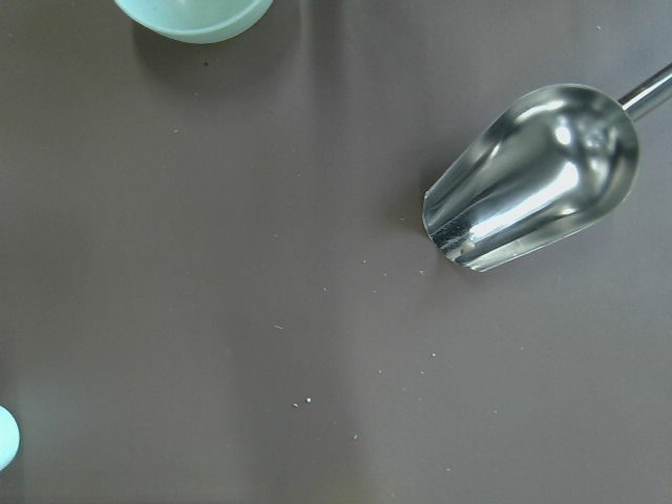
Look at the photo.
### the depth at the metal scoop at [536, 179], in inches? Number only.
13.3

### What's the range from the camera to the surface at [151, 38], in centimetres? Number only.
38.8

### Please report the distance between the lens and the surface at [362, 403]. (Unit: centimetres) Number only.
37.0

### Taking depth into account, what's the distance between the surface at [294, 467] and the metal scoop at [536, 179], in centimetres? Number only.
27.9

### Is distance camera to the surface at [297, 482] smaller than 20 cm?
No.

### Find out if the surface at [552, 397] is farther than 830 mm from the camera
No.

